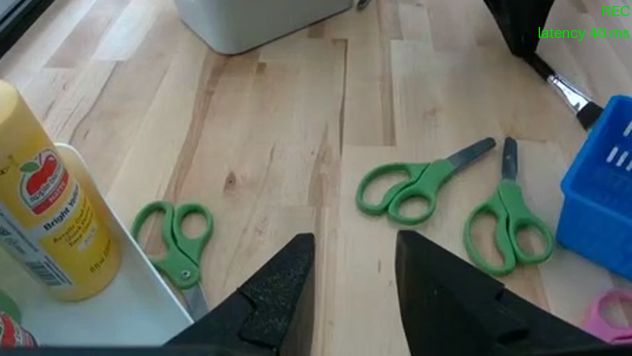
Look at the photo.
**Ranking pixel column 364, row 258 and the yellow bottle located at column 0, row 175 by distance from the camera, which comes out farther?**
pixel column 364, row 258

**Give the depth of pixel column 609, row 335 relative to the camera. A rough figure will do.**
25cm

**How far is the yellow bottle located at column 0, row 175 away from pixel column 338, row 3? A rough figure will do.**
38cm

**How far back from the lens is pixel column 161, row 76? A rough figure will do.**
43cm

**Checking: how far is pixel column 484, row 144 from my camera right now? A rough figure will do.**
35cm

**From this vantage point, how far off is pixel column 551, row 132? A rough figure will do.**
37cm

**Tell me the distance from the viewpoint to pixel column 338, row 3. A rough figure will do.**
48cm

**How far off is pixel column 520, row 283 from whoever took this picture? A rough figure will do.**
28cm

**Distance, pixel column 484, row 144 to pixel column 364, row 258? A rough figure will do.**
14cm

